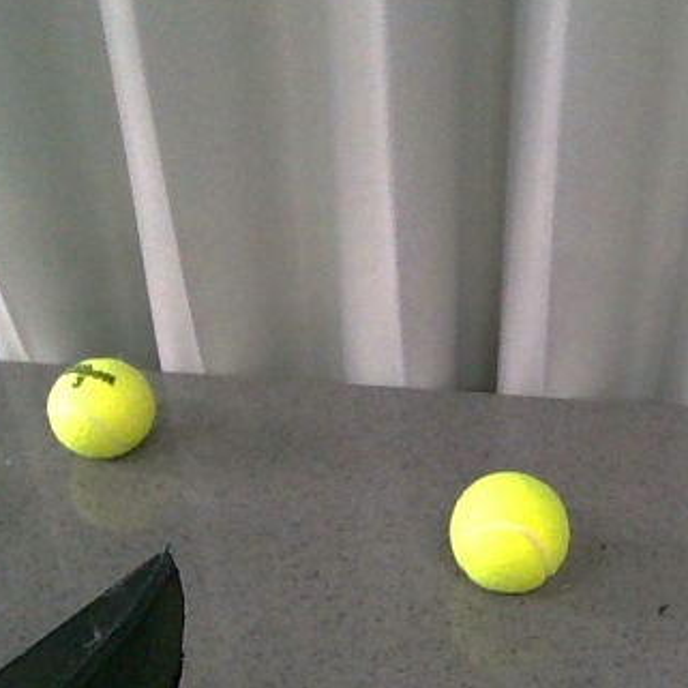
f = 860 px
Give me the width of the yellow-green ball at <99, 404>, please. Measure in inches. Just the number. Answer: 2.7
What's the distance to the yellow-green ball at <99, 404> from the camera position, in inches? Just the number. Answer: 21.9
